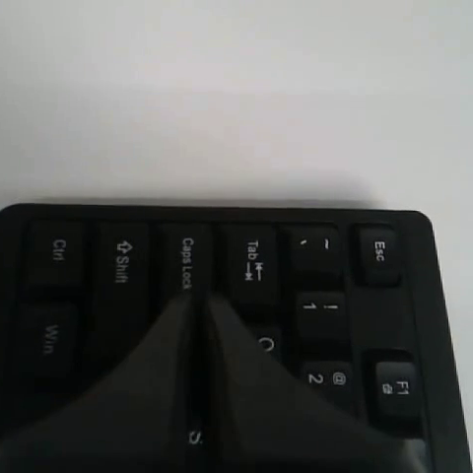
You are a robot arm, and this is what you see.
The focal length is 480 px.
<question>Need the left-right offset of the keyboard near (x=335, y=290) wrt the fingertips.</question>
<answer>4.1 cm to the right</answer>
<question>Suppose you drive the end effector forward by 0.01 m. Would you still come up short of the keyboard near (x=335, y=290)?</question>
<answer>yes</answer>
